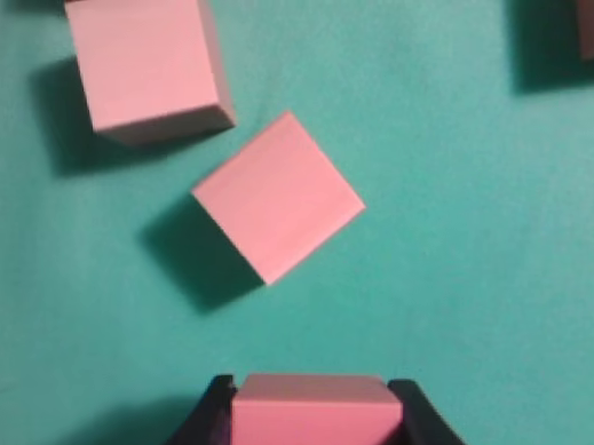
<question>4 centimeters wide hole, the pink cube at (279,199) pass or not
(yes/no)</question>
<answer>yes</answer>
